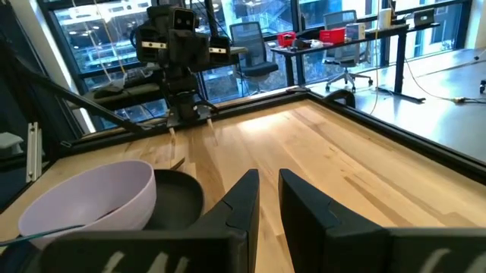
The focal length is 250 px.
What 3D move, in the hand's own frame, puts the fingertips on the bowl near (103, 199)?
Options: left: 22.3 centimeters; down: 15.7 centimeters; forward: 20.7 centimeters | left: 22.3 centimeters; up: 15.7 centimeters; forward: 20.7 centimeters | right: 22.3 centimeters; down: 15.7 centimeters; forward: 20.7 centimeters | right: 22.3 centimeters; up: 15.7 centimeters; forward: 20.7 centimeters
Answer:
left: 22.3 centimeters; down: 15.7 centimeters; forward: 20.7 centimeters
